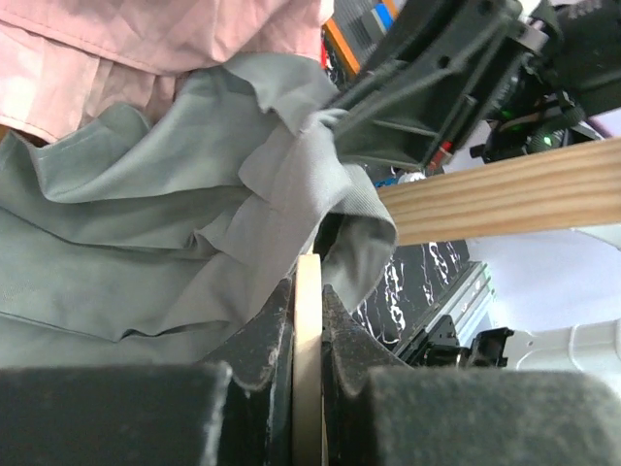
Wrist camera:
more distant of pixel <195, 268> / pixel <333, 365>	Pixel <195, 268>.
more distant of pixel <334, 30> / pixel <553, 222>	Pixel <334, 30>.
more distant of pixel <131, 270> / pixel <285, 305>	Pixel <131, 270>.
